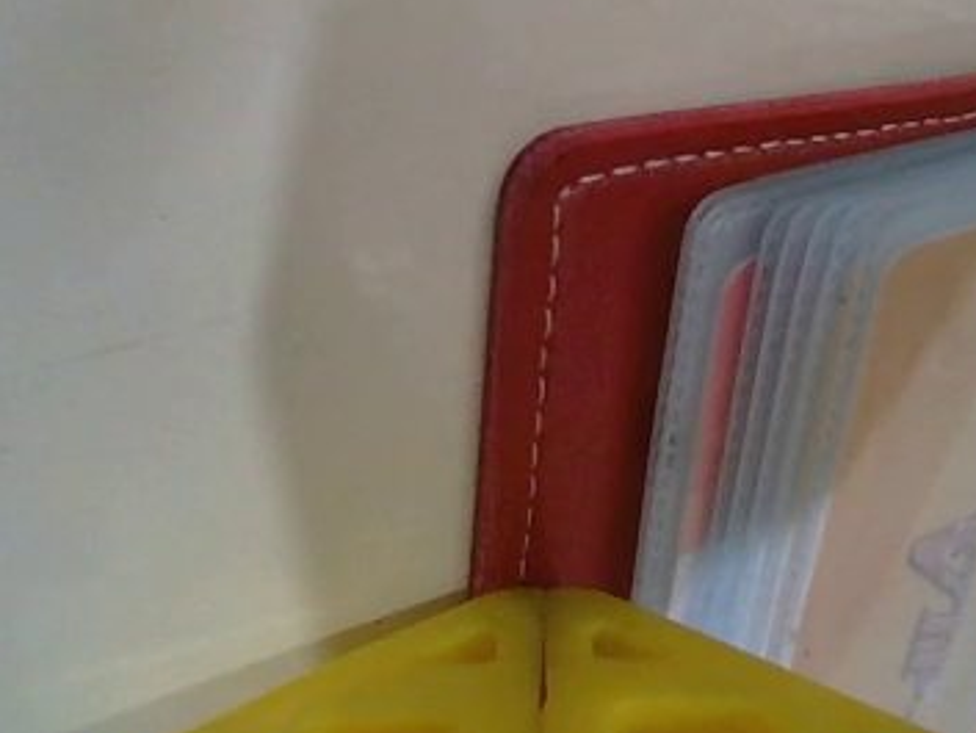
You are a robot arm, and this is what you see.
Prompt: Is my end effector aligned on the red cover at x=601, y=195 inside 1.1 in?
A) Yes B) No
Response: B) No

